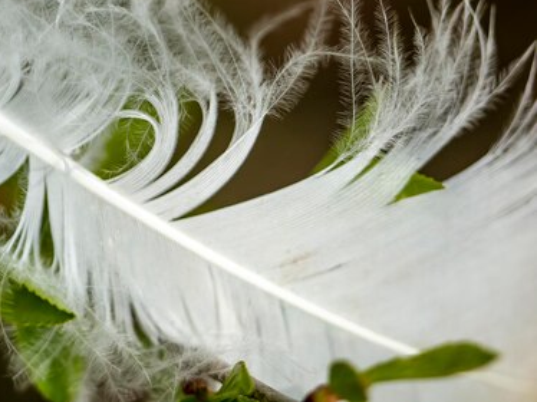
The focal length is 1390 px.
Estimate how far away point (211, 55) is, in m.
0.151
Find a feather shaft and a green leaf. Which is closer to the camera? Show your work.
Feather shaft: pixel (49, 154), depth ≈ 15.1 cm
Green leaf: pixel (432, 363), depth ≈ 12.4 cm
Compare the depths: 12.4 < 15.1
Closer to the camera: green leaf
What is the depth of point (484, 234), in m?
0.143
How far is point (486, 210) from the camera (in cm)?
14.3
